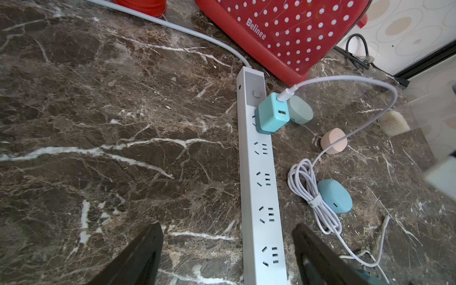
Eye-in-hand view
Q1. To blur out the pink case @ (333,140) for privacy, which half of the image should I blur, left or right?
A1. right

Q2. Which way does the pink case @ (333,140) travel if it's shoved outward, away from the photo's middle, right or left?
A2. right

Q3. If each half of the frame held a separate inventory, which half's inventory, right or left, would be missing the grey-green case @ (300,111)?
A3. left

